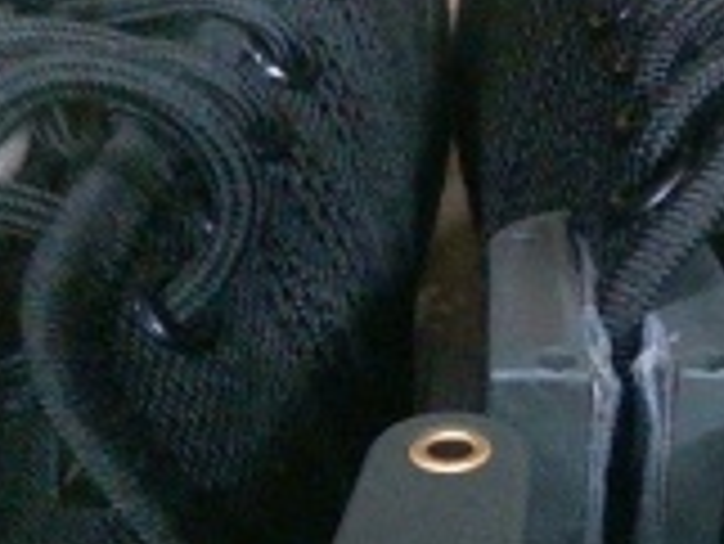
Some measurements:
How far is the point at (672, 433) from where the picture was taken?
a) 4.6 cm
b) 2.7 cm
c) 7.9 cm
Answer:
c) 7.9 cm
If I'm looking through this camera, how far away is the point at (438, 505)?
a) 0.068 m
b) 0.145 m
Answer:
a) 0.068 m
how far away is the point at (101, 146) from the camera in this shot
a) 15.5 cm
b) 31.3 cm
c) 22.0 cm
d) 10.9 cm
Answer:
d) 10.9 cm
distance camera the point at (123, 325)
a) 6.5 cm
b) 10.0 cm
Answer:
b) 10.0 cm
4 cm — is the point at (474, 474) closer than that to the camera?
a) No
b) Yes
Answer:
a) No
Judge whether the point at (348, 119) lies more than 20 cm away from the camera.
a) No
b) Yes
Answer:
a) No
